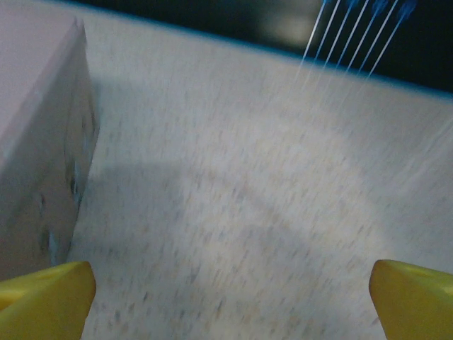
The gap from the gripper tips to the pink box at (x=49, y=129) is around 107 mm.
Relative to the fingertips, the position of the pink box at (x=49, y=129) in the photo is higher.
